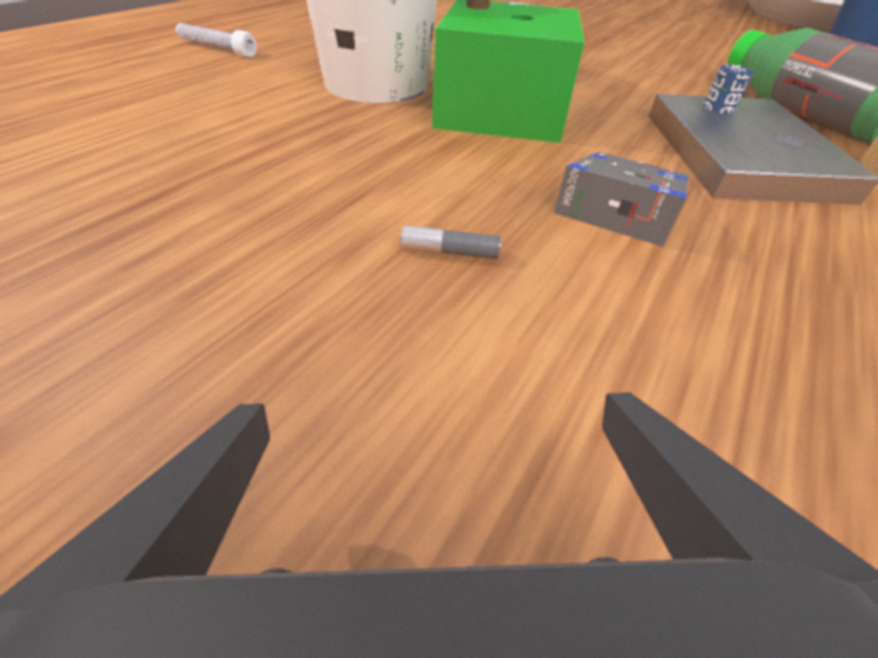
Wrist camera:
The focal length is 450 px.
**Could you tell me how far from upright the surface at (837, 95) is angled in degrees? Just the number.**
0

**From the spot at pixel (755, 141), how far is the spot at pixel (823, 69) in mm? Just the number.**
111

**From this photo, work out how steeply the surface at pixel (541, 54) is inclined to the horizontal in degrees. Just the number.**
90

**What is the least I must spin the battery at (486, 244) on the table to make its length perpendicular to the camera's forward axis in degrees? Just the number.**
8

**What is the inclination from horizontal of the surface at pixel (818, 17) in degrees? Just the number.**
38

